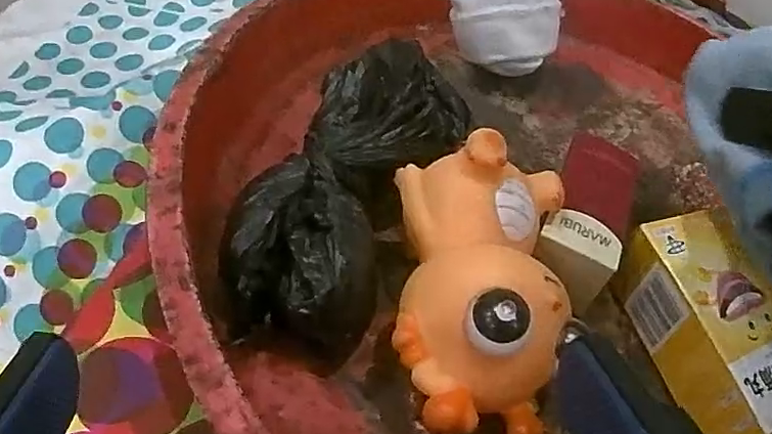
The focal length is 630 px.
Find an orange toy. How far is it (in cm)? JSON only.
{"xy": [483, 316], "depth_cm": 14.2}
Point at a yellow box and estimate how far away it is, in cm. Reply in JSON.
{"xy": [738, 357], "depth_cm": 15.6}
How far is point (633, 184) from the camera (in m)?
0.208
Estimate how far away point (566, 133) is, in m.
0.272
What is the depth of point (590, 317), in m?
0.200
